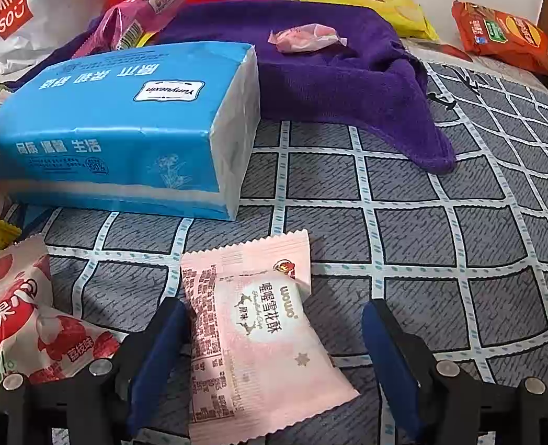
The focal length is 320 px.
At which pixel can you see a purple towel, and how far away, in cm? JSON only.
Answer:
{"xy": [346, 74], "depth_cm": 16.8}

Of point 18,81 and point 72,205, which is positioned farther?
point 18,81

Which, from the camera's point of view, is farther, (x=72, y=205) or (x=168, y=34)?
(x=168, y=34)

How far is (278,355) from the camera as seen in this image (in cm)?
9.5

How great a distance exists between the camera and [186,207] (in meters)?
0.139

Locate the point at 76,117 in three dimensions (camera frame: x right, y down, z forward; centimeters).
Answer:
(-8.4, -4.4, 11.3)

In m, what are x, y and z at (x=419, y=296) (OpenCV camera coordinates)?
(0.060, 0.030, 0.120)

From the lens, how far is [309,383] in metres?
0.090

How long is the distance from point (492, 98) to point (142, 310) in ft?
1.025

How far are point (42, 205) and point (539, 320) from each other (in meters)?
0.268

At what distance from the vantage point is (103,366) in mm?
69

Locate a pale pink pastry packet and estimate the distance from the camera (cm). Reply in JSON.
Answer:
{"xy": [258, 346], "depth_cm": 9.7}

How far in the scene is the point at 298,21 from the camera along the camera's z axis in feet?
0.996

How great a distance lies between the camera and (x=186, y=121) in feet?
0.352

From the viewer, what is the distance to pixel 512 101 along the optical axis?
230 millimetres

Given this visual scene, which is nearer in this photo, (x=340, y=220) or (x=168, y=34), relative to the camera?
(x=340, y=220)

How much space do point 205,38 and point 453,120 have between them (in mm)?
261

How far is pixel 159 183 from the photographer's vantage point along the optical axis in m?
0.127

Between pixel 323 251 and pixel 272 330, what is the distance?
4.7 centimetres
